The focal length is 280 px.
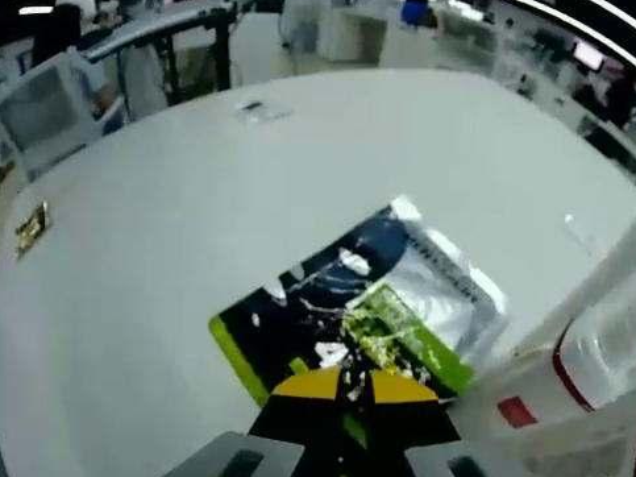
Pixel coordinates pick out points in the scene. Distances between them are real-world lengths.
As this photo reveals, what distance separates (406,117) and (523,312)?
0.276 meters

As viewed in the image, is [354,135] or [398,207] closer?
[398,207]

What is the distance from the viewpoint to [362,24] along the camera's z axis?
7.914 feet

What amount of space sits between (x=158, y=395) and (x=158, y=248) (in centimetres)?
10.0

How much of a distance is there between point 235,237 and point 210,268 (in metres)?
0.028

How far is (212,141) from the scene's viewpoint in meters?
0.262

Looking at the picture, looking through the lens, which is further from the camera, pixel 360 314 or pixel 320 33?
pixel 320 33

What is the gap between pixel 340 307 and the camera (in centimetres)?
14.9

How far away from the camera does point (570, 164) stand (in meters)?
0.331

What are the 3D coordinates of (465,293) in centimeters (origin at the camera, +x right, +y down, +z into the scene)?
(9.4, 3.6, 16.0)

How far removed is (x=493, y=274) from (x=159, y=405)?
0.742ft

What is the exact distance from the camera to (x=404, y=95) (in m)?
0.387

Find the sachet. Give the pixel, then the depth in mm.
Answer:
(360,307), 150 mm

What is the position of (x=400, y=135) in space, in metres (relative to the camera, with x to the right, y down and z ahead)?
(0.092, -0.118, 0.291)

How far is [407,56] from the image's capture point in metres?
1.973

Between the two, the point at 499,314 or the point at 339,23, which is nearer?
the point at 499,314

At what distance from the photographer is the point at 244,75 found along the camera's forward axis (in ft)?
5.038

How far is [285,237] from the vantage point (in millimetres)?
185
